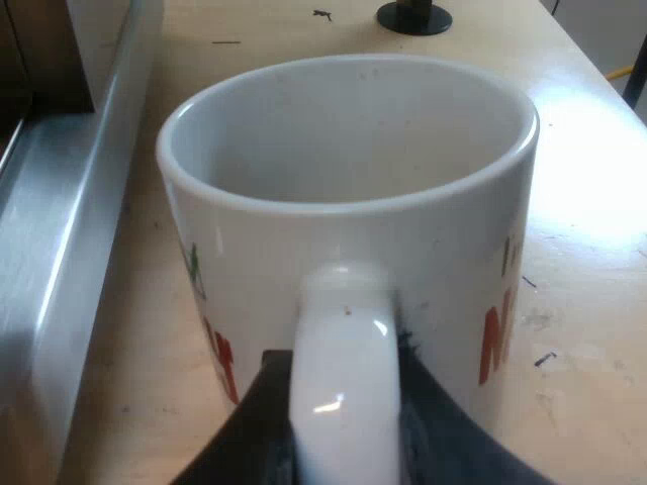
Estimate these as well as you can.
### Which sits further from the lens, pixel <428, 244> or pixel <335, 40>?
Pixel <335, 40> is further away.

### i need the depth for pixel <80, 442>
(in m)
Approximately 0.182 m.

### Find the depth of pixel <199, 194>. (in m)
Maybe 0.123 m.

